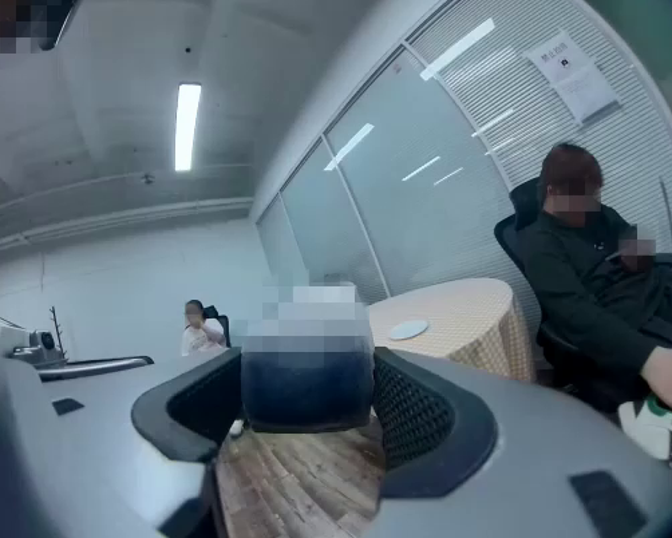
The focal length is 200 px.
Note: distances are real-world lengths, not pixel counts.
**I'd like to know the distance between the spot at pixel (x=371, y=360) and the spot at pixel (x=133, y=336).**
3.50 m

**Tell me how far it is between the spot at pixel (x=279, y=189) and the spot at pixel (x=237, y=291).**
1.67 m

**whether the spot at pixel (x=234, y=158) is farther from the viewer than the spot at pixel (x=133, y=336)**
yes

**What distance separates the spot at pixel (x=205, y=427) from the camera?**
0.06 m

**Tell me the distance from the camera to the spot at pixel (x=237, y=291).**
2.90 m

